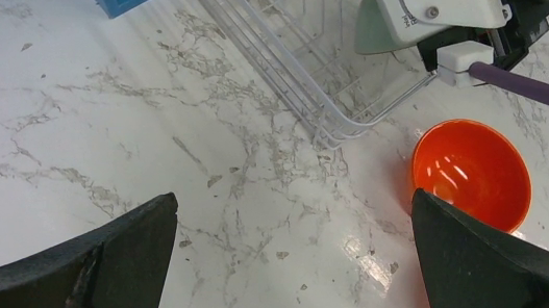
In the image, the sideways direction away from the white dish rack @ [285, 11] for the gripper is right.
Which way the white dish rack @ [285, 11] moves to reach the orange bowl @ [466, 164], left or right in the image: right.
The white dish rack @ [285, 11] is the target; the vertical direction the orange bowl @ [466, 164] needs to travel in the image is up.
